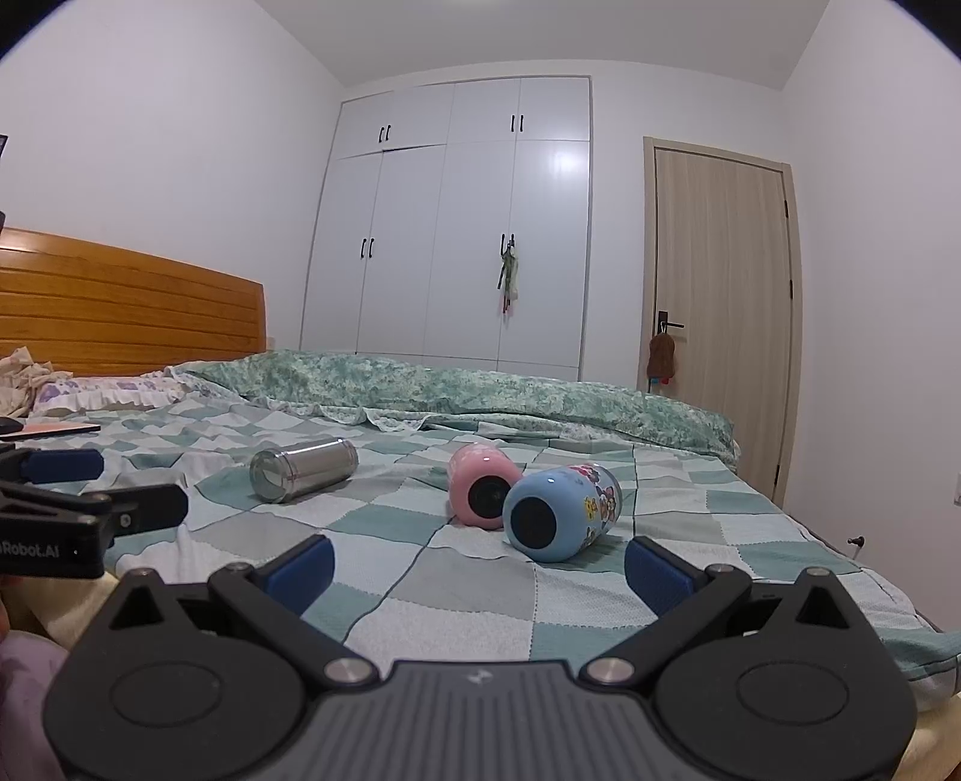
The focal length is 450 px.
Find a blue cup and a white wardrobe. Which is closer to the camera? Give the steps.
Blue cup: pixel (555, 510), depth ≈ 36.5 cm
White wardrobe: pixel (438, 172), depth ≈ 234.1 cm
Depths: 36.5 < 234.1
Closer: blue cup
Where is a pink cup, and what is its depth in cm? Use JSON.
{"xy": [482, 476], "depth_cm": 45.5}
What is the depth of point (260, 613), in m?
0.068
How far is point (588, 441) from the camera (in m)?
1.034
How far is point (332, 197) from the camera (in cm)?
253.7
